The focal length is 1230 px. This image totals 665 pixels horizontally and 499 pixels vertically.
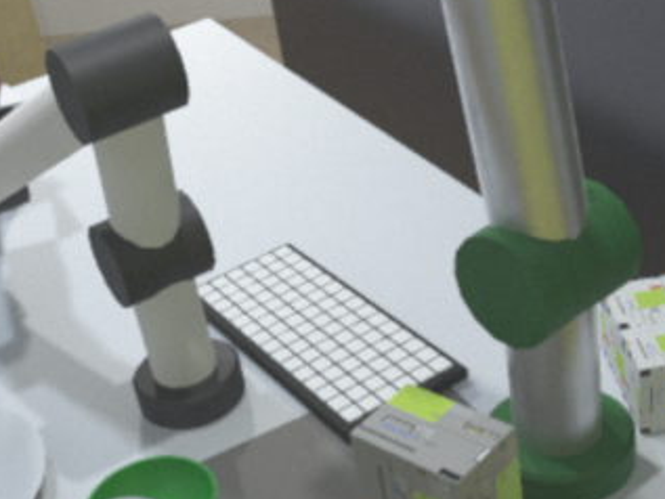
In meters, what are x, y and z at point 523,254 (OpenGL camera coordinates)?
(0.127, -0.004, -0.823)

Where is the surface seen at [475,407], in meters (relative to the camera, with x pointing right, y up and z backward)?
(0.122, -0.136, -1.050)

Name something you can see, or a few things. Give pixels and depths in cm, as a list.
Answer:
- keyboard (322,338): 113.9 cm

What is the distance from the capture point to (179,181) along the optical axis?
4.879ft

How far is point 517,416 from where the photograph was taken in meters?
0.937

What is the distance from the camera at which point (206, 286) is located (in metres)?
1.246

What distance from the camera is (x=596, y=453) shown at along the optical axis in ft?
3.048

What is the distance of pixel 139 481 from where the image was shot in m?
1.001

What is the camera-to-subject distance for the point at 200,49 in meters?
1.830

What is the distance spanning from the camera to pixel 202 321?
1.069 m

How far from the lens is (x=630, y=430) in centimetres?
94.5
